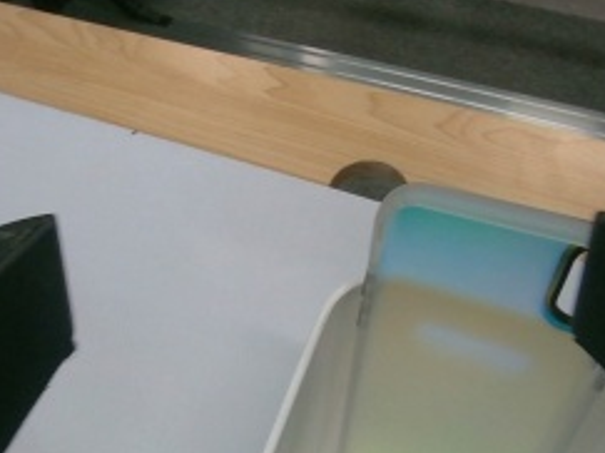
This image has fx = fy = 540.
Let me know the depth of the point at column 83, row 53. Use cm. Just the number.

42.9

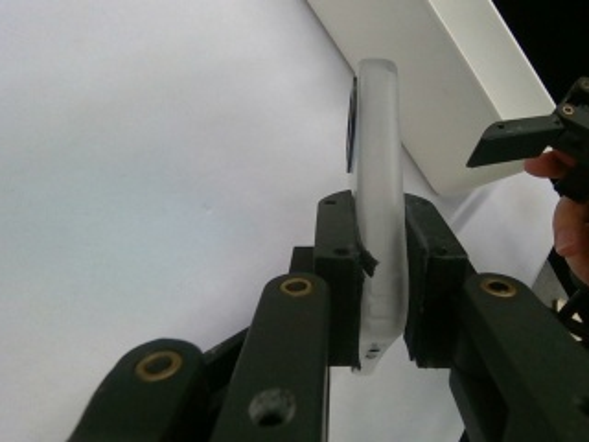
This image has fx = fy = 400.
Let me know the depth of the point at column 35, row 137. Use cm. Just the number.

21.4

